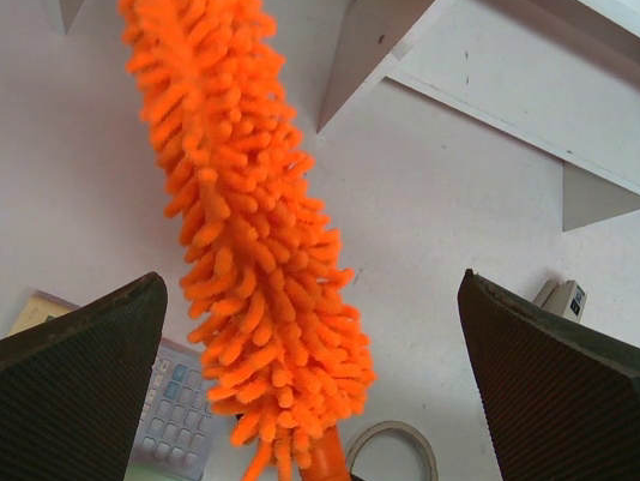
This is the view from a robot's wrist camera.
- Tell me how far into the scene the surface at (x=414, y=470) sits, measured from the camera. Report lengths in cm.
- Somewhere near 41.4 centimeters.
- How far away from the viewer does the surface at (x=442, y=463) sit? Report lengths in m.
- 0.427 meters, roughly.
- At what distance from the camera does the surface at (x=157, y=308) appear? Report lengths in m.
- Maybe 0.141 meters.
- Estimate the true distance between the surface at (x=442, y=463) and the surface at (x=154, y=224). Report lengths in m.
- Approximately 0.328 meters.
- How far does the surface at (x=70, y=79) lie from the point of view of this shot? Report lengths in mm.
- Around 381 millimeters.
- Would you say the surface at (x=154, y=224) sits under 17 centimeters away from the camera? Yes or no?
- No
